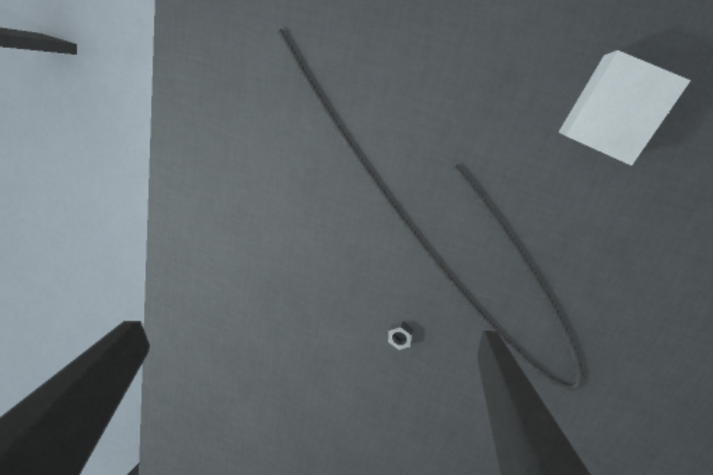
Input: Do you need to move left to be aligned with the block? Reply YES or NO.
Output: NO
Input: Are the gripper fingertips closer than 40 centimetres to the nut? Reply YES or NO.
Output: YES
Input: Teleop check — nudging the hand 5 centimetres forward, would it still be short of the block? Reply YES or NO.
Output: YES
